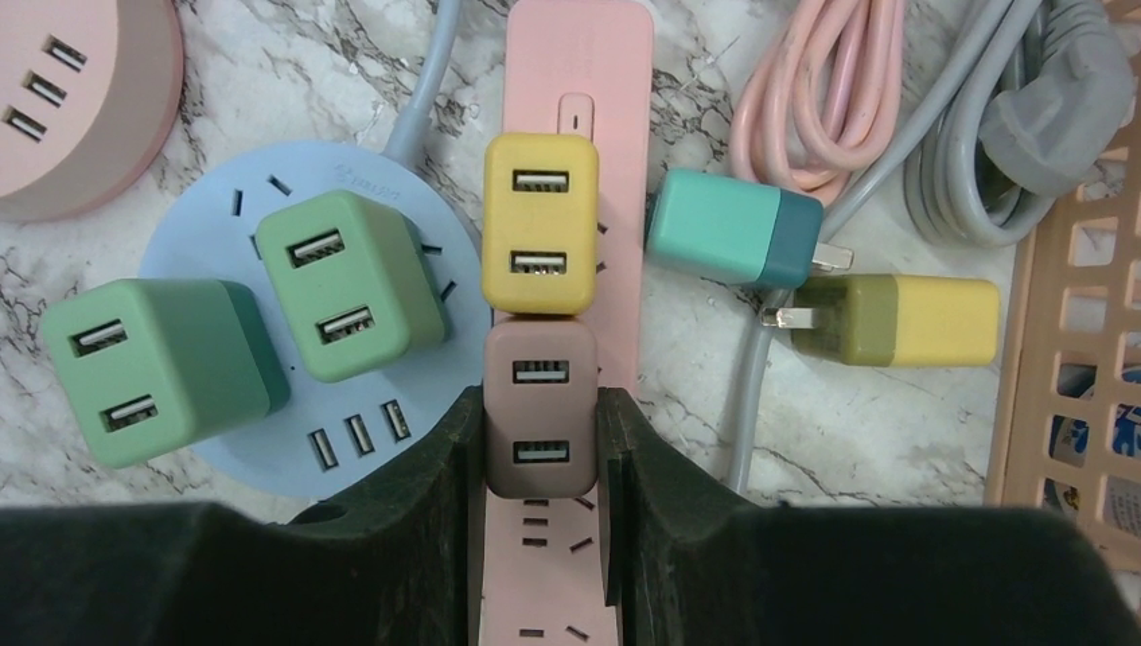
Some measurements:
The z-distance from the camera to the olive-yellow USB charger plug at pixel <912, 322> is 16 cm.
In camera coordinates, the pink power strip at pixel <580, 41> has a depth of 17 cm.
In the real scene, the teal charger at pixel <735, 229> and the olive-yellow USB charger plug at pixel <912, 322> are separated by 6 cm, point to point.
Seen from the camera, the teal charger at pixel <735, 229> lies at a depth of 16 cm.
